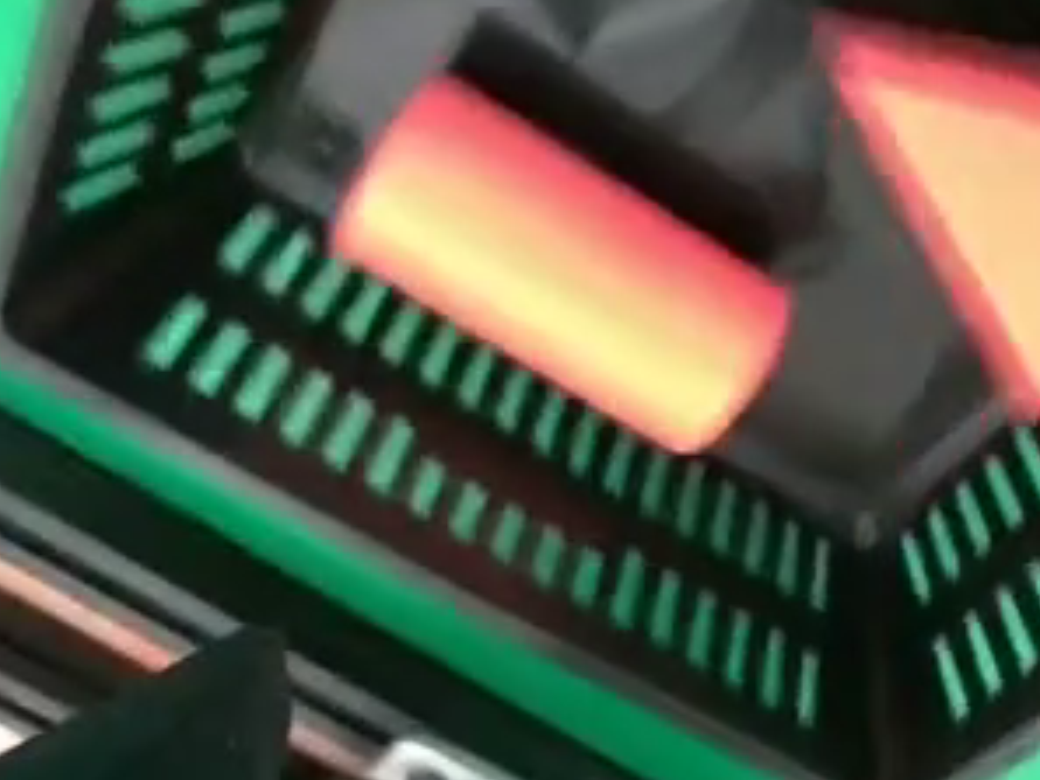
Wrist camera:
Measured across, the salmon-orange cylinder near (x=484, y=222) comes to 2.7cm.
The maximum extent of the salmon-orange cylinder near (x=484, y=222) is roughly 6.2cm.
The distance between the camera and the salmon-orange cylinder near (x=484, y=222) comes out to 15.3cm.
